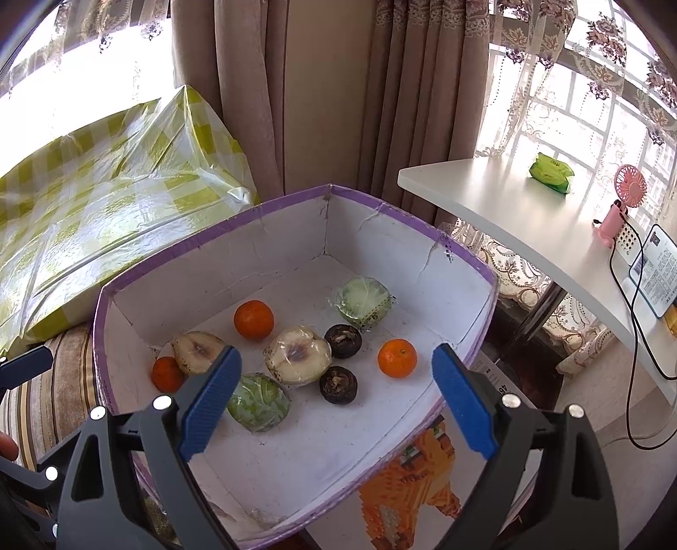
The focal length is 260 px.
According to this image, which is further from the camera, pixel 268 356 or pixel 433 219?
pixel 433 219

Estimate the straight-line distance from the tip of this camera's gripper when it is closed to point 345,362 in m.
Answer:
0.152

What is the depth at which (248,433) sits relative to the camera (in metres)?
0.204

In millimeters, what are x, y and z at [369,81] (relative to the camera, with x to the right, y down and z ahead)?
(97, -608, 633)

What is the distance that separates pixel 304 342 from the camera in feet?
0.814

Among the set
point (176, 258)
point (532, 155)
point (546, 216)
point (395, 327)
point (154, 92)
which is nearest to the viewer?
point (176, 258)

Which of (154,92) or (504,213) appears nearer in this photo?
(504,213)

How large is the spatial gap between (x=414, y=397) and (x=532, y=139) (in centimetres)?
91.7

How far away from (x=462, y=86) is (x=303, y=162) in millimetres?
492

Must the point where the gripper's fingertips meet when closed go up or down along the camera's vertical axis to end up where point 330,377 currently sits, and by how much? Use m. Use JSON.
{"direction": "down", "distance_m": 0.057}

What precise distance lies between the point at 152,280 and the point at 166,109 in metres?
0.377

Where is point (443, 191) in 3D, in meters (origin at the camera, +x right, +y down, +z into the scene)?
(0.145, -0.120, 0.324)

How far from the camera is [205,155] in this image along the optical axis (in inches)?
12.66

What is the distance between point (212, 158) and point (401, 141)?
21.29 inches

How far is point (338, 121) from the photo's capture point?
26.80 inches

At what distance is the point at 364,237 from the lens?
0.335 metres

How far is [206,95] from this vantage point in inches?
13.92

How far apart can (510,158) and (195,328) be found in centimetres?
98.1

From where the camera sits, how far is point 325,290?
346mm

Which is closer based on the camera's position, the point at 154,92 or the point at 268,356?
the point at 268,356

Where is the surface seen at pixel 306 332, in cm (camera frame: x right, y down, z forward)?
(-3.2, 5.4, 25.6)

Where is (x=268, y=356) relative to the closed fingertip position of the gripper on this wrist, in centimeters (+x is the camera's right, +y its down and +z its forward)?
(-6.9, 3.9, 11.0)

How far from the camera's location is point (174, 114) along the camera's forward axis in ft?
1.112

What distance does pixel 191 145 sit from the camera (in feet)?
1.126

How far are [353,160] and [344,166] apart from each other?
45mm

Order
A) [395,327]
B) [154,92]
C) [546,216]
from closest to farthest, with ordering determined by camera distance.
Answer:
[395,327] < [546,216] < [154,92]

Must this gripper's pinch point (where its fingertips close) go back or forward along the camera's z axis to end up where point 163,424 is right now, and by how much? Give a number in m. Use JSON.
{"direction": "back", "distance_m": 0.074}
